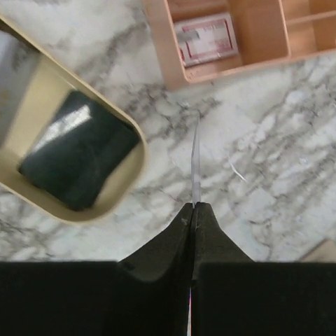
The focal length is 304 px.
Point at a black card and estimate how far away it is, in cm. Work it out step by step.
Pixel: (78, 150)
Endpoints: (45, 129), (109, 174)
Size in pixels = sqrt((109 - 45)**2 + (174 - 129)**2) = 78 px
Actual size ~ 6.5 cm
Distance from the camera = focal length * actual size / size in pixels = 304 * 6.5 / 78 = 25.3 cm
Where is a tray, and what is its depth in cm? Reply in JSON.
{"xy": [118, 194], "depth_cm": 27.4}
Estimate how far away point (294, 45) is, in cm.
30.3
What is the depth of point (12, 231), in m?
0.273
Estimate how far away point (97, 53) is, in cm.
26.8
